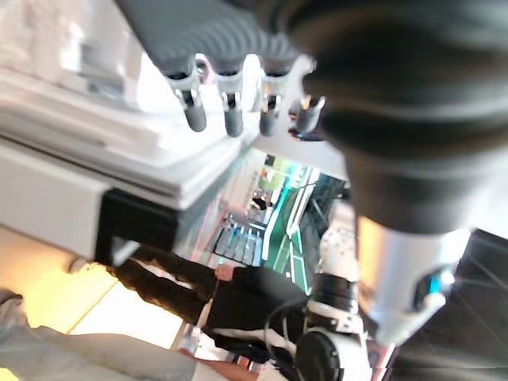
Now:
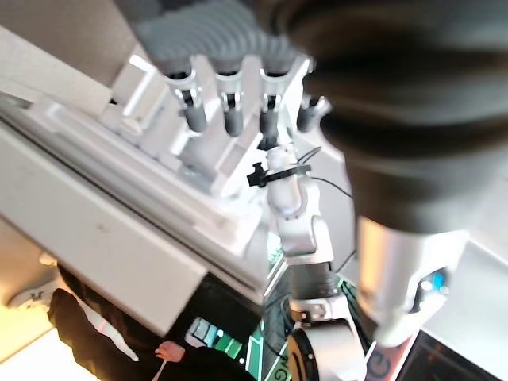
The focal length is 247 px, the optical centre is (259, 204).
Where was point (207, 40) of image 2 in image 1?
on the gripper
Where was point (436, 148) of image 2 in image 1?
on the gripper
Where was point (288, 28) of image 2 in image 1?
on the gripper
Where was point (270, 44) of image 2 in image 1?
on the gripper
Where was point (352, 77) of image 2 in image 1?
on the gripper
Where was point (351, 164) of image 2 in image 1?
on the gripper
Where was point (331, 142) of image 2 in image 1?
on the gripper
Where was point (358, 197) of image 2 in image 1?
on the gripper
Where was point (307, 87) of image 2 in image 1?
on the gripper
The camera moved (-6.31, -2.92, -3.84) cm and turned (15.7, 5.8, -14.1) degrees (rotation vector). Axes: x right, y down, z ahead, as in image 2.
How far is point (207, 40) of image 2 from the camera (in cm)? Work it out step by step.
Match in image 1: it moves with the camera, so can't triangulate
Estimated depth ≈ 7.7 cm
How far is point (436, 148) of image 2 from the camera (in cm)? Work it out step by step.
Match in image 1: it moves with the camera, so can't triangulate
Estimated depth ≈ 5.4 cm
